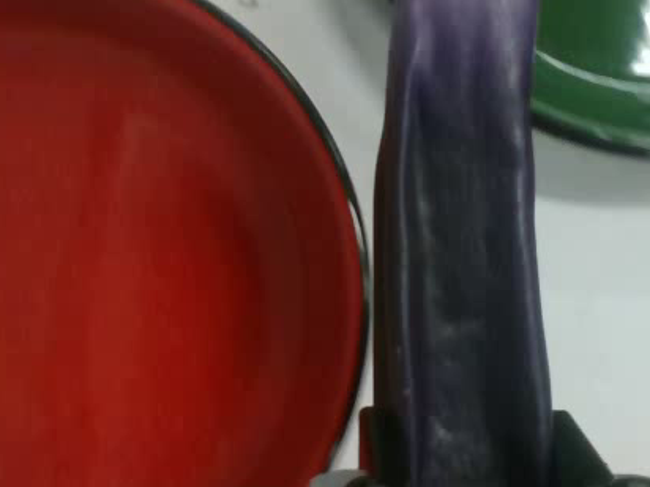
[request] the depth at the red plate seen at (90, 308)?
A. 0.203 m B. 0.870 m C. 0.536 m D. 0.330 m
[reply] D.
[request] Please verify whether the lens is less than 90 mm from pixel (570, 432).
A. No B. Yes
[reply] A.
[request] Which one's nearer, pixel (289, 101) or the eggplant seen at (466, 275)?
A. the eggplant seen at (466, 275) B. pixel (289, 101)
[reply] A.
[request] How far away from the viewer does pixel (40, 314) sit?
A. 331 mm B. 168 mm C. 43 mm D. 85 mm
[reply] A.
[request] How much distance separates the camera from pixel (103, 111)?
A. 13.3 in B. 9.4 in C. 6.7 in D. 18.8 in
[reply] A.
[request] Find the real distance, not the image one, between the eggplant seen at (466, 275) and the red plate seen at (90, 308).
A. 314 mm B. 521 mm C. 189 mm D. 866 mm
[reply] C.
